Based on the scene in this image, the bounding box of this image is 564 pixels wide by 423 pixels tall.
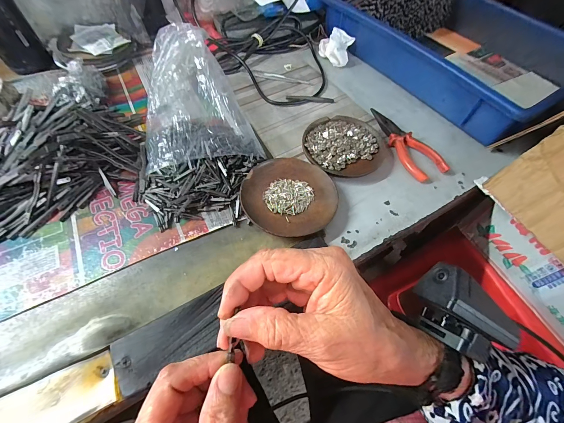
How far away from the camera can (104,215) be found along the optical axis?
324 millimetres

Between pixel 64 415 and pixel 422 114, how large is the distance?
56.7 centimetres

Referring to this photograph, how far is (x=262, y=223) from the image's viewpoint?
0.311 metres

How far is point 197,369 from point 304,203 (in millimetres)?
217

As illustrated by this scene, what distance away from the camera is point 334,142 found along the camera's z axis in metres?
0.381

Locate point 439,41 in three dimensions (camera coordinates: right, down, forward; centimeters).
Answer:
(33.4, -36.1, 58.2)

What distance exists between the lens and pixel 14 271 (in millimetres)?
283

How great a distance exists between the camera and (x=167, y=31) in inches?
15.25

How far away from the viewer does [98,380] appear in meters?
0.234

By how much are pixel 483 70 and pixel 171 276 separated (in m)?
0.645

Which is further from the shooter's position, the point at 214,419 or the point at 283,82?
the point at 283,82

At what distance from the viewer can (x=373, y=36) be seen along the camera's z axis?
19.15 inches

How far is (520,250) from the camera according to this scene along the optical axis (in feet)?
1.303

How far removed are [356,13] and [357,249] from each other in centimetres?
43.9

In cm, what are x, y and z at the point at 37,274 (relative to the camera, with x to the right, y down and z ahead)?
(-25.2, 6.5, 28.2)

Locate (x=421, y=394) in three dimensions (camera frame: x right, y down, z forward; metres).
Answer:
(0.090, 0.119, 0.177)

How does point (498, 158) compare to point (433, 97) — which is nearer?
point (498, 158)

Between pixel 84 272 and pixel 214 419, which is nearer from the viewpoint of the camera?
pixel 214 419

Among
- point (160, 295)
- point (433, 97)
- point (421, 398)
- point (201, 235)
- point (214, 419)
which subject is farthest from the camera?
point (433, 97)

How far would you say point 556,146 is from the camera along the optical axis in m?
0.304

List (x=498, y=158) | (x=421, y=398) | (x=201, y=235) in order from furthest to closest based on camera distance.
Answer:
(x=498, y=158) → (x=201, y=235) → (x=421, y=398)

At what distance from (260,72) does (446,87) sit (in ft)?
0.999

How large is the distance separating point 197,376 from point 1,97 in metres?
0.498
